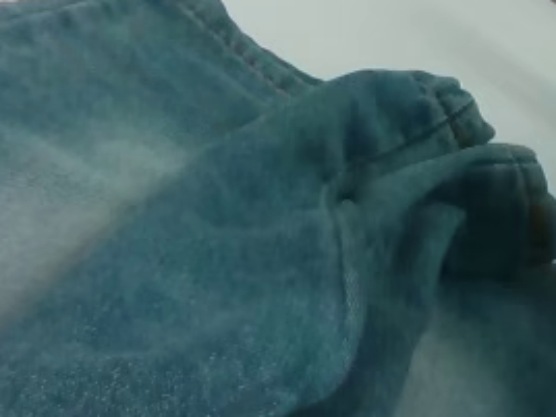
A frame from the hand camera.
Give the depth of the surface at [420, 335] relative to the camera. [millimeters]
The surface at [420, 335] sits about 370 millimeters away.

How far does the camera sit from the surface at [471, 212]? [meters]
Depth: 0.424 meters.

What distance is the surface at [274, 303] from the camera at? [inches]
It's roughly 12.8 inches from the lens.

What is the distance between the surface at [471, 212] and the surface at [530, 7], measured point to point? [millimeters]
Around 366 millimeters, point to point.

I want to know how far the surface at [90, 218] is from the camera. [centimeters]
Its depth is about 37.0 centimeters.

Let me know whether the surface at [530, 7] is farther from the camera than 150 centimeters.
No

